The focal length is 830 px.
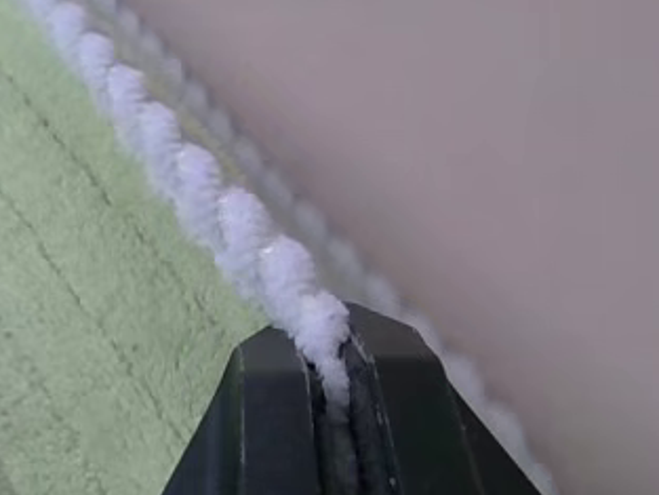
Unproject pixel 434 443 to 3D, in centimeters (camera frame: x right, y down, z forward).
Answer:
(0.8, 1.6, 6.7)

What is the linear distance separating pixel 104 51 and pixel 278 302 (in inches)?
2.17

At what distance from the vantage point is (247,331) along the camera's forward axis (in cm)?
9.8

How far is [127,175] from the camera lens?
11.3 centimetres

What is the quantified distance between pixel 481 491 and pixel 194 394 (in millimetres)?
42

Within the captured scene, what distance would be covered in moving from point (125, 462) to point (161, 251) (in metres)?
0.028

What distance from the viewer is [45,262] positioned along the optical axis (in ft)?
0.352

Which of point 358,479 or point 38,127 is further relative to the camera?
point 38,127

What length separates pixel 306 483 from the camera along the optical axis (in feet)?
0.208

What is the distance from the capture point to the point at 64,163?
116 millimetres

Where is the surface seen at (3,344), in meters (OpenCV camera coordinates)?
(-0.041, 0.012, 0.102)

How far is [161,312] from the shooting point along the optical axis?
10.2 cm

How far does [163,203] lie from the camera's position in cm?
11.0

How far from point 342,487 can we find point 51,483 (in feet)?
0.131

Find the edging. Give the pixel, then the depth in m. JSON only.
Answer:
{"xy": [188, 177], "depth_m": 0.103}

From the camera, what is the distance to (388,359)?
7.6cm
